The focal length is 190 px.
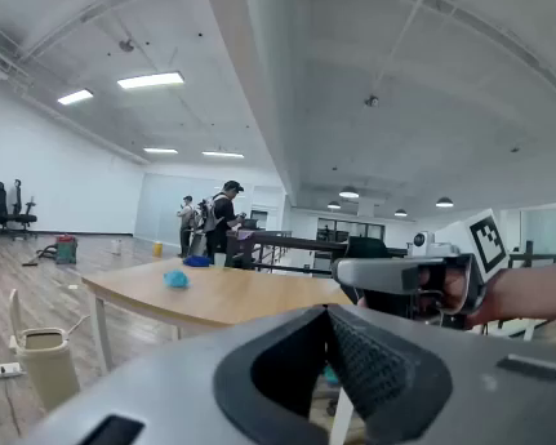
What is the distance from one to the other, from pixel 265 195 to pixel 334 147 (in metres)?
2.80

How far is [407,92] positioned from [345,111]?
1271 mm

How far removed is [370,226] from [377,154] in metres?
2.92

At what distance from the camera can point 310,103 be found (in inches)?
133.66

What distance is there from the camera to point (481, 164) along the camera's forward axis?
3449 millimetres

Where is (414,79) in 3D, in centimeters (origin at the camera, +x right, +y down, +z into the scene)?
(203.7, -226.8, 209.3)

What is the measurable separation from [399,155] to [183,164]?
6982 millimetres

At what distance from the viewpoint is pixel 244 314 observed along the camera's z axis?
74.9 centimetres

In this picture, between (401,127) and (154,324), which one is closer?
(154,324)

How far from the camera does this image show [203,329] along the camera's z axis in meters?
0.65

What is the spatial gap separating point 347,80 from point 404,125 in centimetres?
169.9

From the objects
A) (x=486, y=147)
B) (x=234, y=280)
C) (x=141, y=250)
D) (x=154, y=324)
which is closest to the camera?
(x=234, y=280)

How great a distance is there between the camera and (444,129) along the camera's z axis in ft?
9.52

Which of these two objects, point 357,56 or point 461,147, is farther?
point 461,147

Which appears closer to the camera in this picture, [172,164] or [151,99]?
[151,99]

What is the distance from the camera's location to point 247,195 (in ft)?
21.28

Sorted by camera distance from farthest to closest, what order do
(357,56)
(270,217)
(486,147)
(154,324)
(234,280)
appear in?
(270,217)
(486,147)
(357,56)
(154,324)
(234,280)

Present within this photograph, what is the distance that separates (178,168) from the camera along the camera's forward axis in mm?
6659

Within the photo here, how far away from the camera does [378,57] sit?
77.93 inches

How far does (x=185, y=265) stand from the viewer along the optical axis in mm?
1320

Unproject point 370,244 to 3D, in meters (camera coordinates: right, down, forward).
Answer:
(0.670, 0.169, 1.309)

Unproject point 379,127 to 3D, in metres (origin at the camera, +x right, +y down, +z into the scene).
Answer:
(2.146, -2.092, 3.536)

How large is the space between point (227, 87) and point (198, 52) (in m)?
1.00
